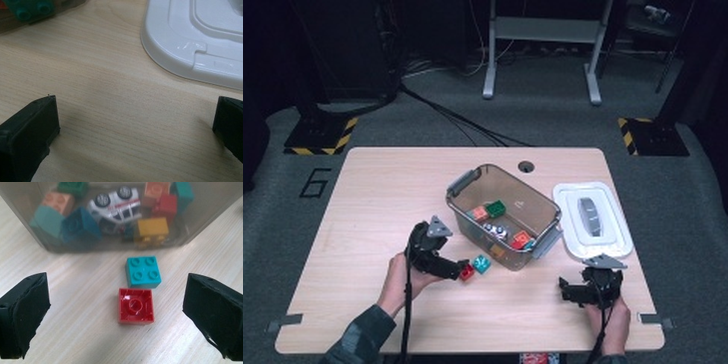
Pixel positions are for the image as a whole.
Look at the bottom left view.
<question>In this image, is the small red square plastic brick at pixel 136,306 narrower than 7 cm?</question>
<answer>yes</answer>
<question>I want to know how far the teal brick at pixel 143,271 is from the camera. Answer in a sentence.</question>
<answer>The distance from the camera to the teal brick at pixel 143,271 is 17.5 cm.</answer>
